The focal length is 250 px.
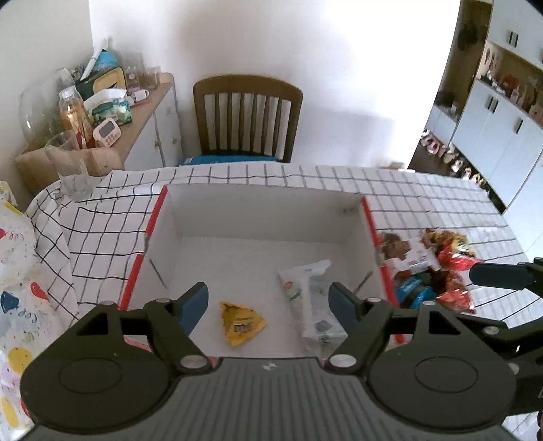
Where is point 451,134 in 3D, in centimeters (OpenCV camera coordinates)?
(189.6, -94.9, 200.9)

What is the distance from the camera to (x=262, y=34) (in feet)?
2.52

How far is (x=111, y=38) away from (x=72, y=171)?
0.72m

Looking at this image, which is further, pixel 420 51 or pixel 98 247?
pixel 420 51

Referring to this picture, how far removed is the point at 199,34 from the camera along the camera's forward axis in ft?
2.42

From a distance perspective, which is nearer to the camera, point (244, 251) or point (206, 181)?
point (244, 251)

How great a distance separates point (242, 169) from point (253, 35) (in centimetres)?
66.5

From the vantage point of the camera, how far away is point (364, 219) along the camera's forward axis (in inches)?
12.37

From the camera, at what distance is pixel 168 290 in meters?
0.33

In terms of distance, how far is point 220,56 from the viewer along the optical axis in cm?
82.3

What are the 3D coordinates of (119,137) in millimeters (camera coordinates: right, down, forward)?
(-380, -227, 540)

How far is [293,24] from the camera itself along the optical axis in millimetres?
745

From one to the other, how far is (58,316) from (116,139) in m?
0.44

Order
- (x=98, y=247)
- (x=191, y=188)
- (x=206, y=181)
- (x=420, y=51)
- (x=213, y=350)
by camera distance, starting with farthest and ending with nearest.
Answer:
(x=420, y=51), (x=206, y=181), (x=98, y=247), (x=191, y=188), (x=213, y=350)

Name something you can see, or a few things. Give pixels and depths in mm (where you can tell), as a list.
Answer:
- patterned cloth (14, 271)
- white snack packet (312, 299)
- wooden chair (248, 119): 1015 mm
- glass (73, 180)
- yellow candy packet (241, 322): 279 mm

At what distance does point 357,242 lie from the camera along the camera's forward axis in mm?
336

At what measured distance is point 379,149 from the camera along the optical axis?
48.41 inches

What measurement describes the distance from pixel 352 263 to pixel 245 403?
33.1 cm
